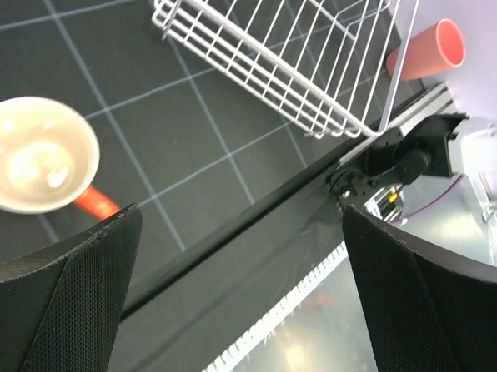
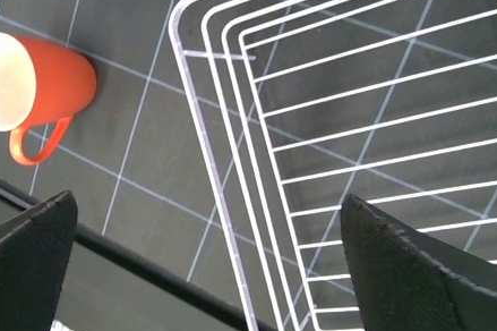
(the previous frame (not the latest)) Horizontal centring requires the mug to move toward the right.
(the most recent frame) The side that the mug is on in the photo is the left.
